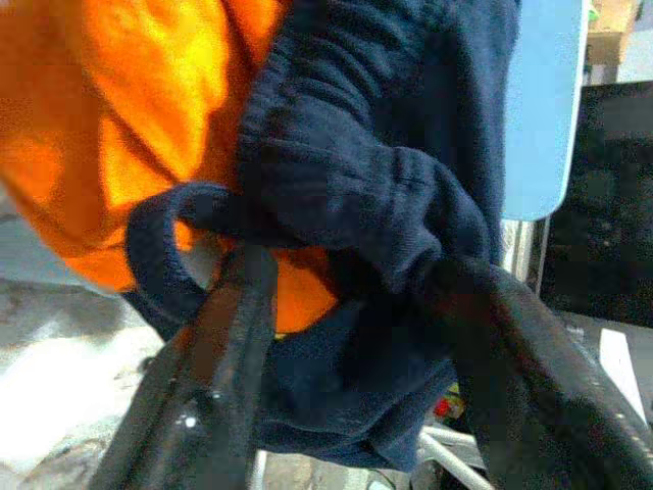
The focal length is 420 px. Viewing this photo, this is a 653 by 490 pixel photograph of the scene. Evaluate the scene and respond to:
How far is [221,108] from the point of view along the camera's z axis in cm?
10.6

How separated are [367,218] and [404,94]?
43 millimetres

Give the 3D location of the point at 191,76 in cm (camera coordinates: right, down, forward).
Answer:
(-3.3, -4.1, 9.9)

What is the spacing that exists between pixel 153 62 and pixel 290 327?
0.257 ft

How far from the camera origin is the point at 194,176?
0.104 meters

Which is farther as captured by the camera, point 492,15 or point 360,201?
point 492,15

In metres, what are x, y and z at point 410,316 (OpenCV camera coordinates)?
(0.022, 0.020, 0.111)

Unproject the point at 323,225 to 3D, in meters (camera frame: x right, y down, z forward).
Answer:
(-0.001, -0.005, 0.096)

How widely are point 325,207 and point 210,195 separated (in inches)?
1.10

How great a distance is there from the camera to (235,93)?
0.108 meters

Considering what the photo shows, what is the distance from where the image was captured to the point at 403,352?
0.112m

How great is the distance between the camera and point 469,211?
0.104m

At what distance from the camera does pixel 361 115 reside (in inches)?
4.22

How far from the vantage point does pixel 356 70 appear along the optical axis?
10.6cm

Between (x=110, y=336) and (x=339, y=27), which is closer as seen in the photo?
(x=339, y=27)

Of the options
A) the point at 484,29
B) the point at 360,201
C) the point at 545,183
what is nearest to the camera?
the point at 360,201

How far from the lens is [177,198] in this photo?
8.9cm

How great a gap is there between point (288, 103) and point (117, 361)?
770 mm

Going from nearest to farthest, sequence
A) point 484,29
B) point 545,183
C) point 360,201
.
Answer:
1. point 360,201
2. point 484,29
3. point 545,183

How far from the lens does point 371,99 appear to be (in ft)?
0.361

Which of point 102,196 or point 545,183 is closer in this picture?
point 102,196

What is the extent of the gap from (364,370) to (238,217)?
0.056m
